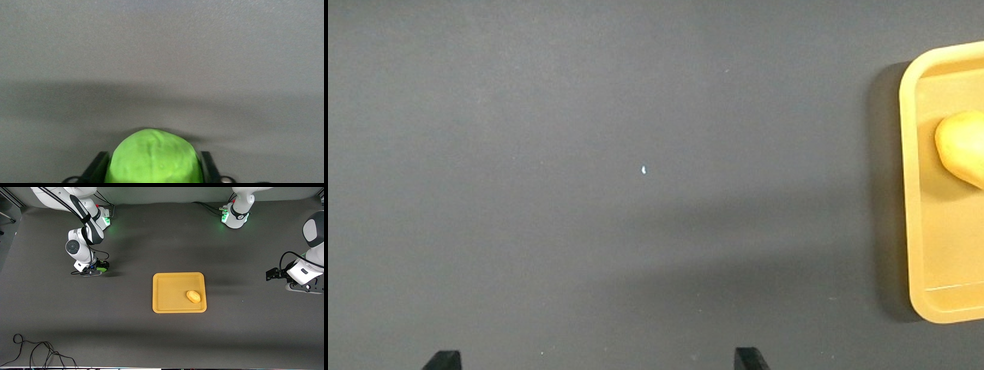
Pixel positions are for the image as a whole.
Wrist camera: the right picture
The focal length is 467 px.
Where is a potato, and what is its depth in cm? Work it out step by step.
Location: (974, 148)
Edge pixels: (972, 112), (972, 184)
Size in pixels = 184 − 112 = 72 px
Real size ≈ 6.4 cm
Depth = focal length × real size / size in pixels = 467 × 6.4 / 72 = 41.5 cm
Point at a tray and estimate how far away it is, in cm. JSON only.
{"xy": [918, 186], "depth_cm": 43.1}
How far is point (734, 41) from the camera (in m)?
0.434
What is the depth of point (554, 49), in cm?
43.4
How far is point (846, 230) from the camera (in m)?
0.464
